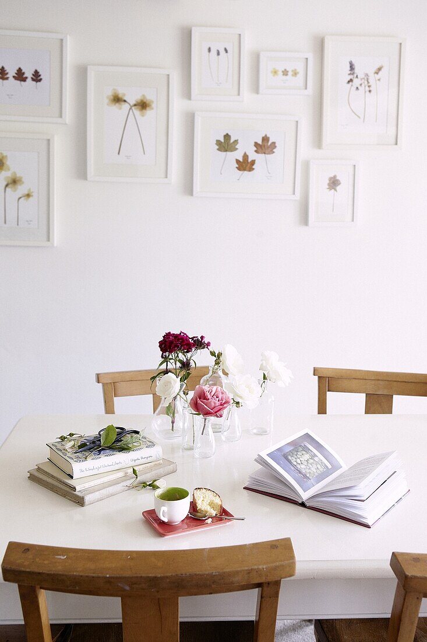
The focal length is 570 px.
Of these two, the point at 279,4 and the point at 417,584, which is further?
the point at 279,4

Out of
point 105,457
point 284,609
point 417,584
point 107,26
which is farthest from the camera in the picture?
point 107,26

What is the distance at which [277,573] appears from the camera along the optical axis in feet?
2.32

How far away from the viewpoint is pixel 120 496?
3.96ft

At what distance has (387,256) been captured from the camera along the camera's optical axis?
275cm

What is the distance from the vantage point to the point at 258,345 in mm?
2748

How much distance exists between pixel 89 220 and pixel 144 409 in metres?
0.93

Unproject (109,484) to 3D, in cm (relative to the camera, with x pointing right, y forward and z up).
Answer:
(-22, 121, -35)

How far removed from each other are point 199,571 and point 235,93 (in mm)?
2302

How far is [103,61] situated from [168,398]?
1783mm

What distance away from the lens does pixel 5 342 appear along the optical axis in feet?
8.64

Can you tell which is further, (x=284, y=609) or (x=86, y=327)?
(x=86, y=327)

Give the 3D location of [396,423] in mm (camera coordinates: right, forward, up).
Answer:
(564, 1737, -314)

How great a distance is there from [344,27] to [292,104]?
0.42 meters

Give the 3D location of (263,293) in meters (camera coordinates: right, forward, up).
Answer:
(0.24, 2.72, 0.13)

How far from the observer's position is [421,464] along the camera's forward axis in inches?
55.7

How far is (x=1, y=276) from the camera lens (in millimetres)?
2588

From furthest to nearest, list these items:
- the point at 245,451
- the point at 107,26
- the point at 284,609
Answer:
the point at 107,26
the point at 245,451
the point at 284,609

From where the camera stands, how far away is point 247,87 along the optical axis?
2584 millimetres

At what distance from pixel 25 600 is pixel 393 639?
1.60 ft

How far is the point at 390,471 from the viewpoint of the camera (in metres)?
1.24

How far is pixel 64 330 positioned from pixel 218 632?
177cm

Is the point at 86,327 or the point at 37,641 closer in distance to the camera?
the point at 37,641
